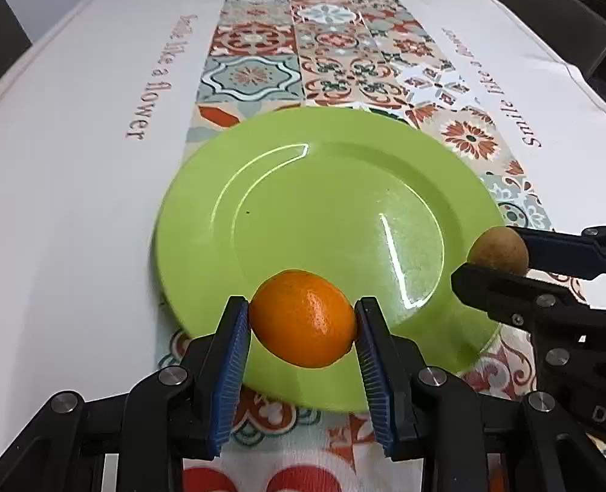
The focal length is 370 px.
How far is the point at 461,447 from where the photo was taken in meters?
0.055

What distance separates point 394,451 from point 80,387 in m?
0.175

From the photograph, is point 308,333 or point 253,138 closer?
point 308,333

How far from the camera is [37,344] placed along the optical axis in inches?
6.86

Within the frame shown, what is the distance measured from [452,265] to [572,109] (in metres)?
0.364

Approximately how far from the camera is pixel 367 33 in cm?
41.5

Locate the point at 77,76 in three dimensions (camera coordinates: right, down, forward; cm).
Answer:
(-25.6, -18.5, 33.0)

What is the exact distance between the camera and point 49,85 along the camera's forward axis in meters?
0.320

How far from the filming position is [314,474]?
155mm

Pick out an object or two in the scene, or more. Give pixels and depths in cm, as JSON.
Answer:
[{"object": "green plate", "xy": [306, 219], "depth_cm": 23.3}, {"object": "patterned runner", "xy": [337, 26], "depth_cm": 42.1}]

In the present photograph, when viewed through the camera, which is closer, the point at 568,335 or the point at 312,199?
the point at 568,335

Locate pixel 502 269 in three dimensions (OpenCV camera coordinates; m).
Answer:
(0.081, 0.011, 0.136)

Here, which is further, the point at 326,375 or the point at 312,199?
the point at 312,199

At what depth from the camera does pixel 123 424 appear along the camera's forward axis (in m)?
0.060

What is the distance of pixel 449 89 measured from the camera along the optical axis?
0.352m

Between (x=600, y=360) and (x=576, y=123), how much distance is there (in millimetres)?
429

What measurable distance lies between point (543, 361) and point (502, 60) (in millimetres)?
499

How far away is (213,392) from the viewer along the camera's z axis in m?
0.074
